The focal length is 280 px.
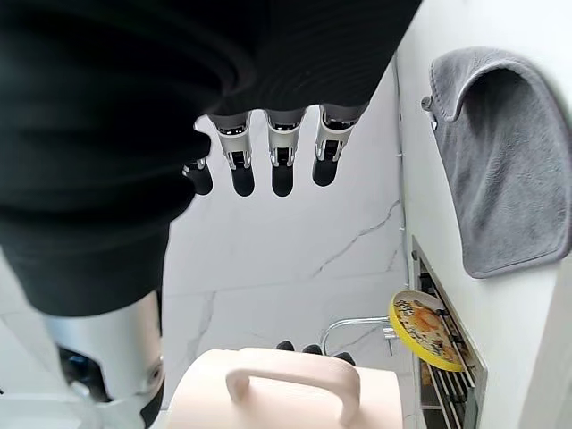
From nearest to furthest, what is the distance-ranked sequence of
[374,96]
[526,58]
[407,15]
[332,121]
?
[407,15]
[332,121]
[526,58]
[374,96]

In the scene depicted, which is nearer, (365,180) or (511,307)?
(511,307)

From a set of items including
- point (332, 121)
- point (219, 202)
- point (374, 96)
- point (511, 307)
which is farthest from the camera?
point (219, 202)

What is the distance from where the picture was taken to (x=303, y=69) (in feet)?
0.233

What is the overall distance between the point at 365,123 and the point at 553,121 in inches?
21.03

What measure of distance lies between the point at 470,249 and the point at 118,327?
38.4 cm

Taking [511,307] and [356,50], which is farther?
[511,307]

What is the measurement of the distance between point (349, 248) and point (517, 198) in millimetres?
623

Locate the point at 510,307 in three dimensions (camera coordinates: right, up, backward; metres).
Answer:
(0.241, -0.080, -0.283)

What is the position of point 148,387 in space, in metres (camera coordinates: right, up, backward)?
(-0.039, -0.051, -0.090)

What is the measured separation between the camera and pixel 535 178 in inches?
8.47

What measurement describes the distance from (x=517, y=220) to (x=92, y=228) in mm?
304

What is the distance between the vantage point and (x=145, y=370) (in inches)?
3.30

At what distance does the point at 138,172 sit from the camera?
5.1 centimetres

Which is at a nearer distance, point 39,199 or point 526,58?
point 39,199

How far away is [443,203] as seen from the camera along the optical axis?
433mm

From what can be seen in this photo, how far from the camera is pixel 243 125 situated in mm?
147

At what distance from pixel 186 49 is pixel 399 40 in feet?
0.194

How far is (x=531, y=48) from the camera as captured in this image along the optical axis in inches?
7.88

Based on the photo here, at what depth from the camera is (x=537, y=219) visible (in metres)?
0.221

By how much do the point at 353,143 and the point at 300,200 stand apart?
0.208 meters

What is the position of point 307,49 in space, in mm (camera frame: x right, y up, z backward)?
(8, 40, -63)

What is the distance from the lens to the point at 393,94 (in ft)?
2.149
